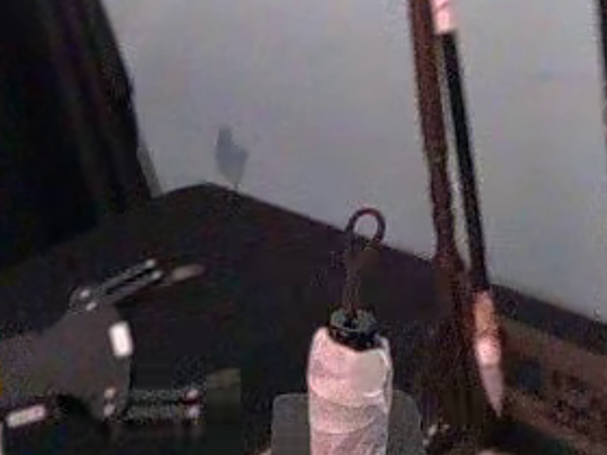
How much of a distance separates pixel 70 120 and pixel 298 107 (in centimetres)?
37.0

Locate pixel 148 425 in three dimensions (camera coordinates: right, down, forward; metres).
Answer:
(-0.080, 0.101, 0.451)

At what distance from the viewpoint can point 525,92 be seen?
0.585 metres

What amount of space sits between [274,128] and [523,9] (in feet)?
1.168

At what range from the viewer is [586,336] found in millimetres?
604

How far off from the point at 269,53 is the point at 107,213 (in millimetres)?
396

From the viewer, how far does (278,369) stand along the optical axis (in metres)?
0.656

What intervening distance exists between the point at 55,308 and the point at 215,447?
11.70 inches

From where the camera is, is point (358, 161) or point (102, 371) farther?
point (358, 161)

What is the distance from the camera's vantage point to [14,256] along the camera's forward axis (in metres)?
1.083

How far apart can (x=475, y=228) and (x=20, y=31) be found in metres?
0.774

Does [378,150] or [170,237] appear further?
[170,237]

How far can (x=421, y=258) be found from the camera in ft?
2.480

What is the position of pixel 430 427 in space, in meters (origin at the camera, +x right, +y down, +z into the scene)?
(0.075, 0.118, 0.520)

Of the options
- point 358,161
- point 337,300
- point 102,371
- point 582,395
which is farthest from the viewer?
point 358,161

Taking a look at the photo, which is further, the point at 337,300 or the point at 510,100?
the point at 337,300

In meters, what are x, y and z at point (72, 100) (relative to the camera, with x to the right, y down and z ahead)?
(-0.283, -0.156, 1.038)

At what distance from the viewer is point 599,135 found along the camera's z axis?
1.813 feet

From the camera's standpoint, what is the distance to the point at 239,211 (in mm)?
925

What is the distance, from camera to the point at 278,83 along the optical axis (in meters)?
0.817

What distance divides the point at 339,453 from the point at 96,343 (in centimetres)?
35.1

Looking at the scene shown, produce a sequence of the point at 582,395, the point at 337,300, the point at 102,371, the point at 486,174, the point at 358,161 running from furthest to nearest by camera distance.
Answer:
the point at 358,161 → the point at 337,300 → the point at 486,174 → the point at 102,371 → the point at 582,395

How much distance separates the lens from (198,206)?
957 mm
